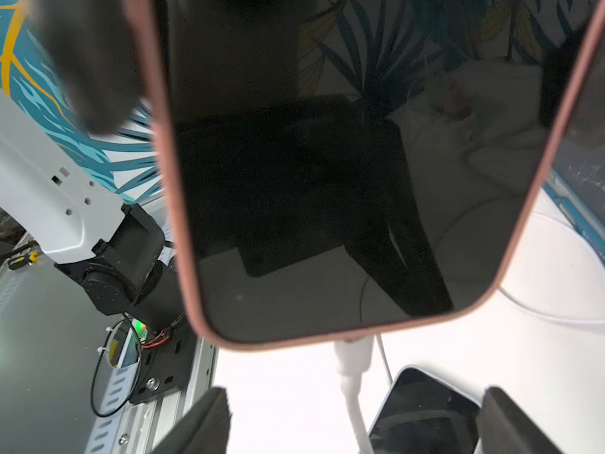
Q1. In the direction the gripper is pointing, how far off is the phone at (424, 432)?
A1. 95mm

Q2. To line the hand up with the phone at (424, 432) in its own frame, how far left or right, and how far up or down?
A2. right by 51mm; down by 160mm

